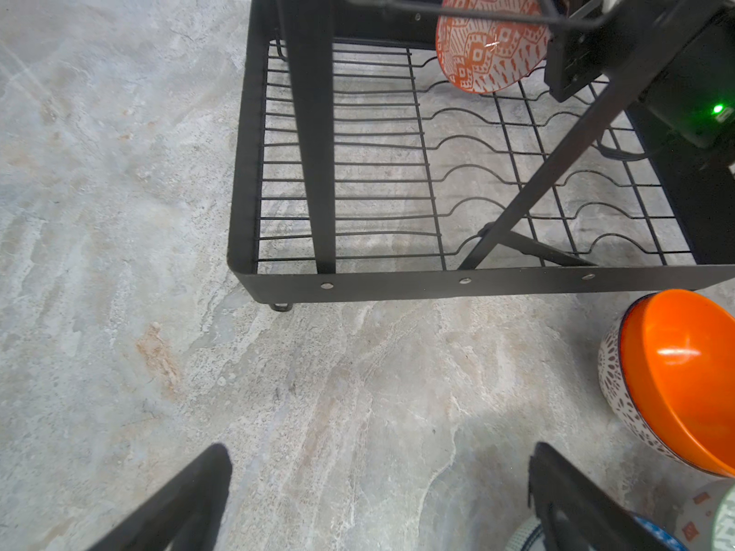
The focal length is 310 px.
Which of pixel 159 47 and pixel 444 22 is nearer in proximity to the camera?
pixel 444 22

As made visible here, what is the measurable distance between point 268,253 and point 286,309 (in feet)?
0.16

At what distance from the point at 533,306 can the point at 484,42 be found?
23.4 cm

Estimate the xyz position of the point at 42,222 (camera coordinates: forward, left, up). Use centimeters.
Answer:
(26.3, 26.3, 4.1)

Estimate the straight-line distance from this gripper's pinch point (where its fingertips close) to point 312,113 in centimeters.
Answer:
10.0

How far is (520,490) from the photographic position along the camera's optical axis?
220 millimetres

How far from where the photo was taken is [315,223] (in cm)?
14.5

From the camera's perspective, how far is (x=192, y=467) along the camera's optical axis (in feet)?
0.27

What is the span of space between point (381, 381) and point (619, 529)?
187 mm

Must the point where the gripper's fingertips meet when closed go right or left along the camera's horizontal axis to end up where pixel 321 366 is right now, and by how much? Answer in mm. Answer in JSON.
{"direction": "left", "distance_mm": 39}

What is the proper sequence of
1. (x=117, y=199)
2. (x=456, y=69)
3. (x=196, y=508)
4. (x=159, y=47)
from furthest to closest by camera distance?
(x=159, y=47) → (x=456, y=69) → (x=117, y=199) → (x=196, y=508)

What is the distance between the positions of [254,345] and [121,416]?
9.4 centimetres

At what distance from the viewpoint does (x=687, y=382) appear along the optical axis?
225 millimetres

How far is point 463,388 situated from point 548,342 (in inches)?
3.50

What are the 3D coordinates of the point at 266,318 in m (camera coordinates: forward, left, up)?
(0.250, 0.080, -0.032)

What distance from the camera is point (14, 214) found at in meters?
0.26

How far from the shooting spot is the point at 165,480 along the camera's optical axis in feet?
0.68

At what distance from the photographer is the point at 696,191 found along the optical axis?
28.9 cm

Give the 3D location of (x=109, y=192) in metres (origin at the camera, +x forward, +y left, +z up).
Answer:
(0.277, 0.222, 0.067)

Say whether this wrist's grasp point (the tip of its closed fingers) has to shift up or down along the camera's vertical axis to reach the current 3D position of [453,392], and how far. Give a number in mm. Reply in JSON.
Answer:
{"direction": "down", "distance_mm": 34}

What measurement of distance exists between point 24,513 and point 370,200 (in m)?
0.31

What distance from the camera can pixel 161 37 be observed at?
349 millimetres

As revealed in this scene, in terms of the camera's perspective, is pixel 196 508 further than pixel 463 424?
No

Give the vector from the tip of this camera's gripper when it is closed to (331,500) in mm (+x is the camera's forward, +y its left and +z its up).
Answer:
(116, 27, -91)

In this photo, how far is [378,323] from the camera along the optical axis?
0.26 metres

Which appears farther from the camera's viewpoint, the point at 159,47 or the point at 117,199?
the point at 159,47

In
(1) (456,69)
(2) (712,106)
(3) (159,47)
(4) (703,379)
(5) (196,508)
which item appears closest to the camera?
(5) (196,508)
